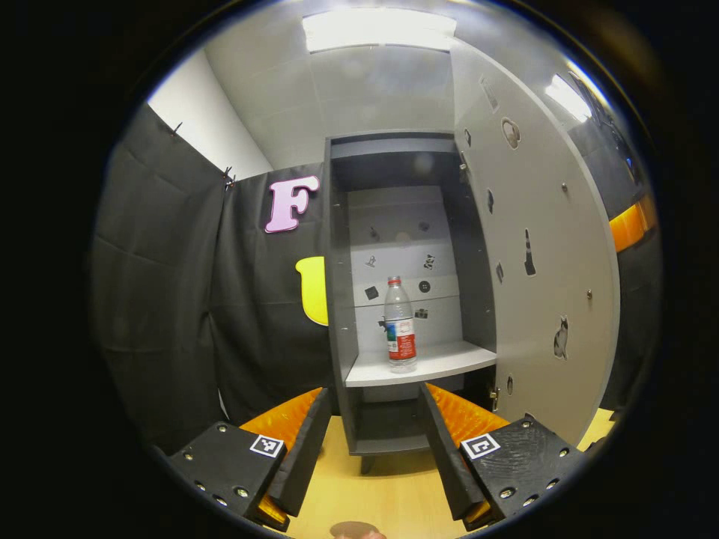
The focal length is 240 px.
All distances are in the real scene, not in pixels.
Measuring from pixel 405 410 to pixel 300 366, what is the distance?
0.493m

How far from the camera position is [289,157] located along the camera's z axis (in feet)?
9.833

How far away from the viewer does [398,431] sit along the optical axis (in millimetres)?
480

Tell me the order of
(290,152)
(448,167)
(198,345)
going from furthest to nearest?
(290,152) > (198,345) > (448,167)

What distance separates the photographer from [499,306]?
1.482 feet

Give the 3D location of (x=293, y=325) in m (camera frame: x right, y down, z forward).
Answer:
(-0.280, 0.266, 0.958)

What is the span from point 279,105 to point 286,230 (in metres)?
2.241

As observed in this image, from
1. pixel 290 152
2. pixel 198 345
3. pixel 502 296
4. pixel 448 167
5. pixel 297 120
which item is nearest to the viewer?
pixel 502 296

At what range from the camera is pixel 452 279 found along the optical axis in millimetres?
763

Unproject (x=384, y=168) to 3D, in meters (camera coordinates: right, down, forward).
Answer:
(0.071, -0.343, 0.647)

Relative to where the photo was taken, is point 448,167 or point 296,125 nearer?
point 448,167

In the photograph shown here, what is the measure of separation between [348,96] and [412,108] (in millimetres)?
732

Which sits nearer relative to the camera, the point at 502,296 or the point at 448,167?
the point at 502,296

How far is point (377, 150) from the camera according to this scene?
1.775ft

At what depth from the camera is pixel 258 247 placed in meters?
1.100

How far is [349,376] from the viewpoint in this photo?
477mm

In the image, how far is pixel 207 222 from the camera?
115.9 cm

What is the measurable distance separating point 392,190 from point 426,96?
217.3 cm

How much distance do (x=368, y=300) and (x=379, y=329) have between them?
0.375 ft

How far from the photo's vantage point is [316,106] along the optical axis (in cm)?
209.9

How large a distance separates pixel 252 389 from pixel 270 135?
318.3cm

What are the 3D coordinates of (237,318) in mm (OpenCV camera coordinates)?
(-577, 259, 999)

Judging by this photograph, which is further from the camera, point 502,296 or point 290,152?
point 290,152
